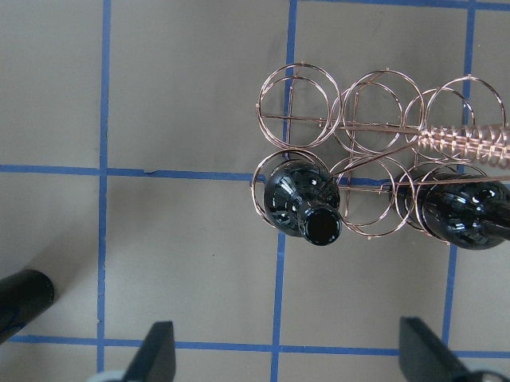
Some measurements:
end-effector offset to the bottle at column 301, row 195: 2.6 centimeters to the right; 3.6 centimeters up; 16.5 centimeters forward
